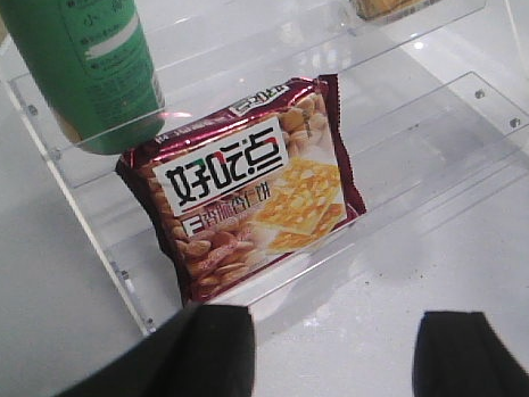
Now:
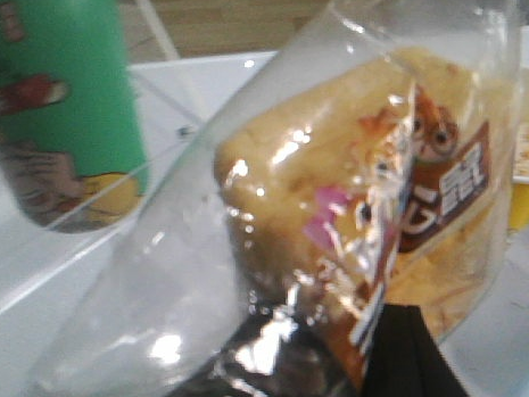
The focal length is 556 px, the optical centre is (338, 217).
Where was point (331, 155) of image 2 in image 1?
out of view
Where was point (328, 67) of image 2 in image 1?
out of view
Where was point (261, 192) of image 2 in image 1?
out of view
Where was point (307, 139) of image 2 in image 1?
out of view
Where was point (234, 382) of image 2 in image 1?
out of view
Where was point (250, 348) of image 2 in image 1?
out of view
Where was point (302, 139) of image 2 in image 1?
out of view
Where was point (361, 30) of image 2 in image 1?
out of view
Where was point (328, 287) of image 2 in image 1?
out of view
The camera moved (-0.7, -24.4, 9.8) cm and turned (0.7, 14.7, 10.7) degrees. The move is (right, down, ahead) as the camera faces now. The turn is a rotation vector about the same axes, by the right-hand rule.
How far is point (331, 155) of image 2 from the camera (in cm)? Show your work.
Same point in image 1: out of view, so can't triangulate
Depth by eye ~ 10.4 cm
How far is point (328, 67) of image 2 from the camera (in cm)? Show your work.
Same point in image 1: out of view, so can't triangulate
Depth by eye ~ 15.0 cm
